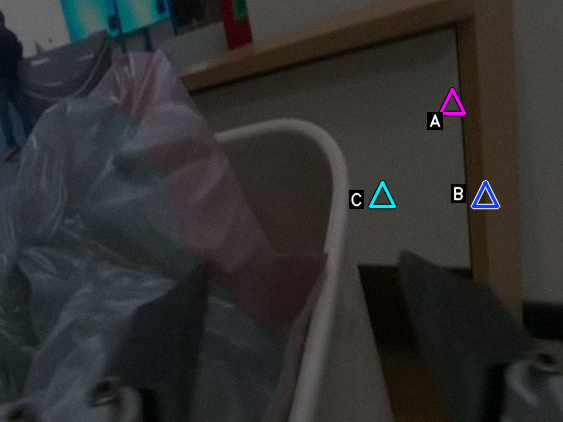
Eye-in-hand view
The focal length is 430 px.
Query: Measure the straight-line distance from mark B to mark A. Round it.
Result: 7 cm
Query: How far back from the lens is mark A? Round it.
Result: 35 cm
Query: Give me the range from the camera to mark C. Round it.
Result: 40 cm
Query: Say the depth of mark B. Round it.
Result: 36 cm
